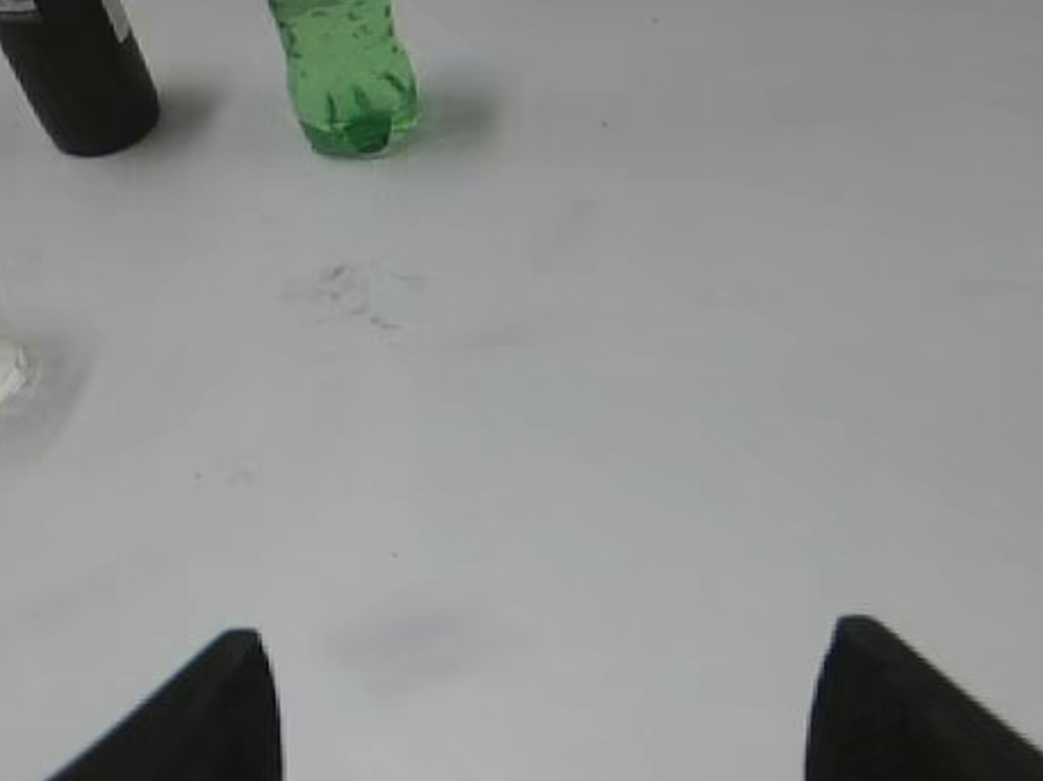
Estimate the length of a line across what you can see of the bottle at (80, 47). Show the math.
Physical size ~ 5.8 cm
Edges: (19, 78), (129, 23)
Apparent size = sqrt((129 - 19)**2 + (78 - 23)**2) = 123 px
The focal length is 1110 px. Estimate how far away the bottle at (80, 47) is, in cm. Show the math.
Depth = focal length * physical size / apparent size = 1110 * 5.8 / 123 = 52.3 cm
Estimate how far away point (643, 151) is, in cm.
53.5
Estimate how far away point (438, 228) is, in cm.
51.2
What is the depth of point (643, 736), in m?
0.352
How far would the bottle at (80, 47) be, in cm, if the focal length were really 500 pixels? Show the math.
Depth = focal length * physical size / apparent size = 500 * 5.8 / 123 = 23.6 cm
